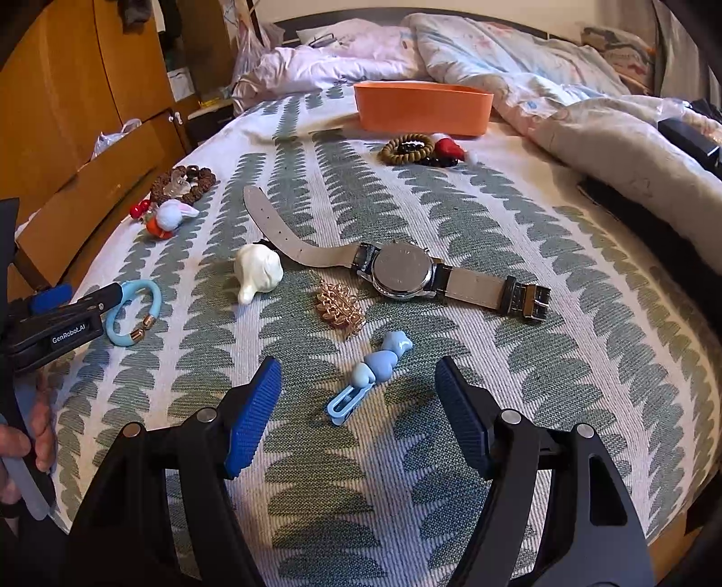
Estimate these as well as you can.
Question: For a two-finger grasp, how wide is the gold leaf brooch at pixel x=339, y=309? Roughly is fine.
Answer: 2 cm

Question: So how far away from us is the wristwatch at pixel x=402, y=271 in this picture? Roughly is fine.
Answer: 16 cm

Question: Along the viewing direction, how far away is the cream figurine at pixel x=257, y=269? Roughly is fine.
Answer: 16 cm

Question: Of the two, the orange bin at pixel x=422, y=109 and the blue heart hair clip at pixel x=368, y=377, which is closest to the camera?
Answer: the blue heart hair clip

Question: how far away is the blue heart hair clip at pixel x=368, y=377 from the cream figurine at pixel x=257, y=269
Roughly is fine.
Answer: 9 cm

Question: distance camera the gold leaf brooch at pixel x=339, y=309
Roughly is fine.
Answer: 16 cm

